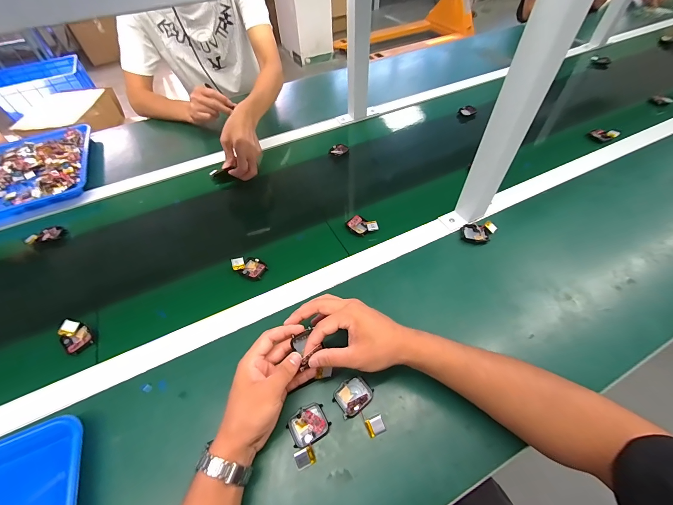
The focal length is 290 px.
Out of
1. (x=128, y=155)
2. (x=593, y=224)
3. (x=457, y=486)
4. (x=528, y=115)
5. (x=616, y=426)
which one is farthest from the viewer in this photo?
(x=128, y=155)

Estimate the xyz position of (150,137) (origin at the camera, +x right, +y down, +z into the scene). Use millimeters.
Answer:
(-484, -299, 756)

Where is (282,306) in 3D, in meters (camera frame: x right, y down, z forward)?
(-0.086, 0.085, 0.461)

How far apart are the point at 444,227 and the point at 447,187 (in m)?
0.152

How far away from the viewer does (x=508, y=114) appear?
388mm

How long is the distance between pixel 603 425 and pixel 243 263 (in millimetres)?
488

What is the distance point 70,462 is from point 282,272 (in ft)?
1.093

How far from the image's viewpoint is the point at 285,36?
2.305 m

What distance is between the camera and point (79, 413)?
13.73 inches

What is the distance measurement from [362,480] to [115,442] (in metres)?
0.290

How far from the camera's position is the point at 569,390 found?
299 mm

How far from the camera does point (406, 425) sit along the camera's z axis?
35.1cm

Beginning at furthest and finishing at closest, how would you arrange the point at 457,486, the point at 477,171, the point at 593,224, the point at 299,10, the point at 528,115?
the point at 299,10 → the point at 593,224 → the point at 477,171 → the point at 528,115 → the point at 457,486

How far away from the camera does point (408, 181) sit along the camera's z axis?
752mm

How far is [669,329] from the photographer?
15.96 inches

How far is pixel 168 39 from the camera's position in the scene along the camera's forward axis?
78.9 centimetres

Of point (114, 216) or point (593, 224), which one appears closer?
point (593, 224)

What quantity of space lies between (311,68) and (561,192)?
2.423 metres

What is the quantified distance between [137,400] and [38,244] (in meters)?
0.411

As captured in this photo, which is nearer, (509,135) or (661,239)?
(509,135)

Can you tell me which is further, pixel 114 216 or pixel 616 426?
pixel 114 216

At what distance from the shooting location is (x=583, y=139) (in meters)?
0.684

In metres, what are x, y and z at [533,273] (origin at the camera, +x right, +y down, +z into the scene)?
(0.316, 0.034, 0.466)
